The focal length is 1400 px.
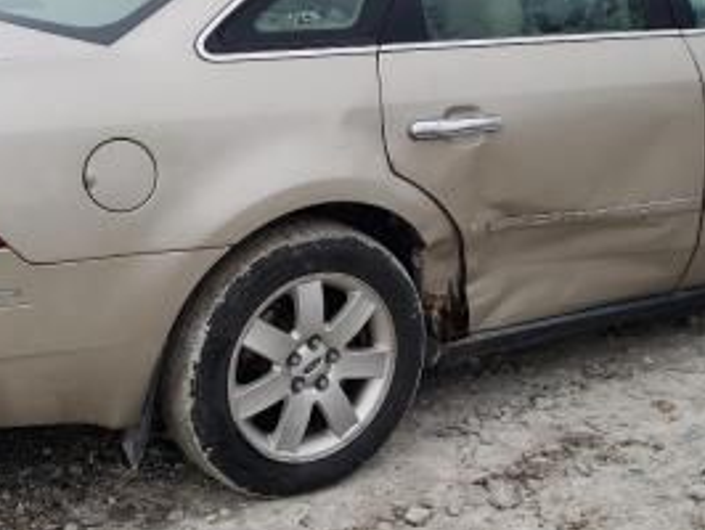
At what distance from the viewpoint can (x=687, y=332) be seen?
4601 millimetres

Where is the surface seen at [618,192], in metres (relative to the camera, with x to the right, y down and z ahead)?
(0.73, -0.20, 3.82)

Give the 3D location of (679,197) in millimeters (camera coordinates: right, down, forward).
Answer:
(929, -192, 3946)

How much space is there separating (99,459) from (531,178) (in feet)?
4.44

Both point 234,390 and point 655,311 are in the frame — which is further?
point 655,311

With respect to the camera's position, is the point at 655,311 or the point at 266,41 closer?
the point at 266,41

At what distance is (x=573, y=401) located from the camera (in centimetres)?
409

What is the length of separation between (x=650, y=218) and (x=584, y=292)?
28cm

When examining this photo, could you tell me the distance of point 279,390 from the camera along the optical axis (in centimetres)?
342

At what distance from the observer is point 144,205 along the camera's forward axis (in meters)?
3.11

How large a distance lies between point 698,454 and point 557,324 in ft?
1.67

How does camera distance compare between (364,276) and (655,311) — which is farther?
(655,311)

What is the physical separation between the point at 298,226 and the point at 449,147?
449 mm

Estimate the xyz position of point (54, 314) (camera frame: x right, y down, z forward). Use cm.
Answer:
(-65, 11, 308)

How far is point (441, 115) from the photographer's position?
137 inches

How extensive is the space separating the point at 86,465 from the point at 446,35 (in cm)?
146

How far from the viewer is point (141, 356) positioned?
3210 mm

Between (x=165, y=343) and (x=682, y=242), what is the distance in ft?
5.24

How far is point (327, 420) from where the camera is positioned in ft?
11.5

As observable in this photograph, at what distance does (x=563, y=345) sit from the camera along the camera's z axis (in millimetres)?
4491

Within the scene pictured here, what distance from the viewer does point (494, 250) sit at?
367 centimetres
